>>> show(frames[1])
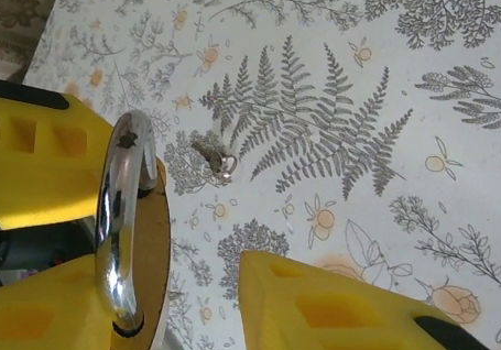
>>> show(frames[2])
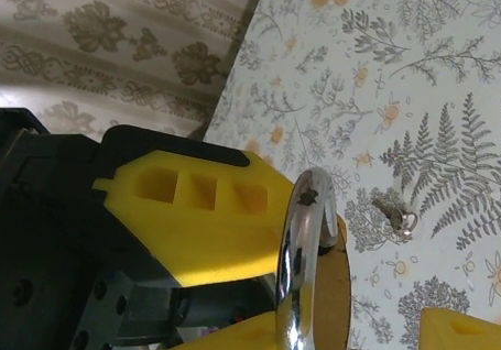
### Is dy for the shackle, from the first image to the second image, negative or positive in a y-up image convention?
Negative

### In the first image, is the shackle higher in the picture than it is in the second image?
Yes

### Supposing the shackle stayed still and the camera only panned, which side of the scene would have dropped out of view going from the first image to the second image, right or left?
Right

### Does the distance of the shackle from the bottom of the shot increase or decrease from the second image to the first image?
Increase

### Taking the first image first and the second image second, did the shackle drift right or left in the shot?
Right

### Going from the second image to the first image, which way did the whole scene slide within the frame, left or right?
Left

